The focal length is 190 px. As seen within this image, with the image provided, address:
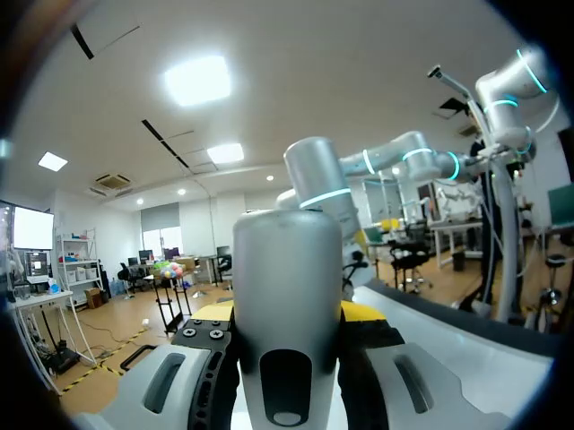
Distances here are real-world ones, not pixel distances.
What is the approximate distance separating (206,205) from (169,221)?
122.5cm

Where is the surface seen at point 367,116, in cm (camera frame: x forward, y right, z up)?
(251.1, 120.0, 168.0)

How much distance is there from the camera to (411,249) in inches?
78.90

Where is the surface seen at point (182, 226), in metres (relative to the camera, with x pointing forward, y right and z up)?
(4.519, -2.931, -0.124)

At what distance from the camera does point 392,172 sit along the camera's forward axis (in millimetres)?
4688

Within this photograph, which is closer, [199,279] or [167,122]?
[167,122]

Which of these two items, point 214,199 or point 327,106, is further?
point 214,199

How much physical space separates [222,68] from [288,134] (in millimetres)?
1797

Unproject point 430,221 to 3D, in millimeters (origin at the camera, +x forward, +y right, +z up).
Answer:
(4264, 3837, -3)

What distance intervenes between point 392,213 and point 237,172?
4064 mm

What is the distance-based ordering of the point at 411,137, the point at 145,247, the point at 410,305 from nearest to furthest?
the point at 410,305
the point at 411,137
the point at 145,247

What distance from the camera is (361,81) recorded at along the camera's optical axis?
68.01 inches

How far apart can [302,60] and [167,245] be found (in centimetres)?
514.9

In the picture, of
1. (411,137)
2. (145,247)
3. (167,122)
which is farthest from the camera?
(145,247)

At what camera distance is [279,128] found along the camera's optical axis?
2.723 metres

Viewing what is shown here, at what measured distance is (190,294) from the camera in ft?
11.713

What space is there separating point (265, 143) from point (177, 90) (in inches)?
77.41

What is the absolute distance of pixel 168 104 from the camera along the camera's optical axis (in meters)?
1.502

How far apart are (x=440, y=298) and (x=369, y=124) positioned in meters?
2.858

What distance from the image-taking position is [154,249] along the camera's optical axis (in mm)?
4305

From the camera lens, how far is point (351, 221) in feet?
1.016

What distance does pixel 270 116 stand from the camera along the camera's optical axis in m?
2.343
